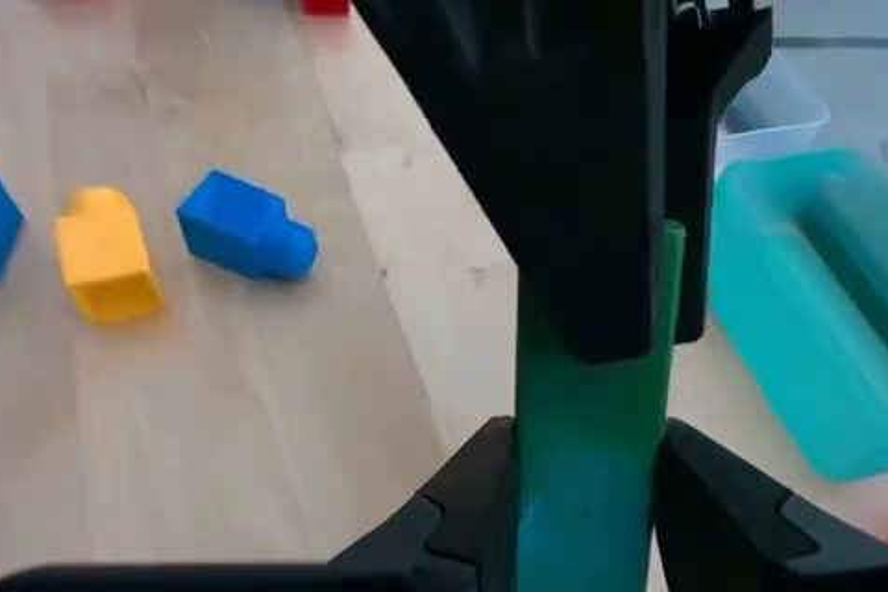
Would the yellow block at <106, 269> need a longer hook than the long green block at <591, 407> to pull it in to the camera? yes
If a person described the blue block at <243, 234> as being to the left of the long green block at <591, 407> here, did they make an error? no
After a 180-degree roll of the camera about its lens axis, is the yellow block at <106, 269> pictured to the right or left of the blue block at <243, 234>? right
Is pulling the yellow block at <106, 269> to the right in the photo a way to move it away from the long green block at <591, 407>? no
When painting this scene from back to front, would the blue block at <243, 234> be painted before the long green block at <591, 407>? yes
